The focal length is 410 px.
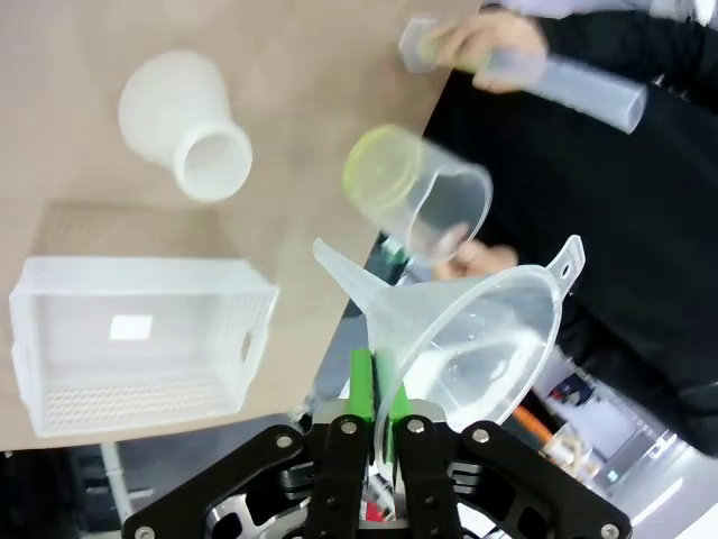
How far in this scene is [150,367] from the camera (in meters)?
0.49

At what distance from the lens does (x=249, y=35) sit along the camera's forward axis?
32.8cm

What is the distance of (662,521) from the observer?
2.83 meters

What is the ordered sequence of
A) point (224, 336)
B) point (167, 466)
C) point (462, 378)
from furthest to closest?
point (167, 466), point (224, 336), point (462, 378)

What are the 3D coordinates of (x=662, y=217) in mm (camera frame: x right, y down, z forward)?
(329, -64, 354)

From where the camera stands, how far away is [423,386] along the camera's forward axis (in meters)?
0.17

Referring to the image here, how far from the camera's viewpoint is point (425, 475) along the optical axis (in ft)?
0.28

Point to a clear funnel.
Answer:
(476, 337)

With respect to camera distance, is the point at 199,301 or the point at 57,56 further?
the point at 199,301

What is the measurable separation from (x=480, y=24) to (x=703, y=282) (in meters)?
0.35

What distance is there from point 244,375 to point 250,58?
374 millimetres

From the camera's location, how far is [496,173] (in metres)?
0.49

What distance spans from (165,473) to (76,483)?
0.69m

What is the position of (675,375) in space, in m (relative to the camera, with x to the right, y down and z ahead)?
(0.377, 0.120, 0.371)

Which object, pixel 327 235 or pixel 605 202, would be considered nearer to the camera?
pixel 605 202

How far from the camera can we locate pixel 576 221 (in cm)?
43.2

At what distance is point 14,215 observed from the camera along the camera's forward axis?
0.28 metres

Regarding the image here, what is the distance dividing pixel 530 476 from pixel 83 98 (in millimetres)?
399
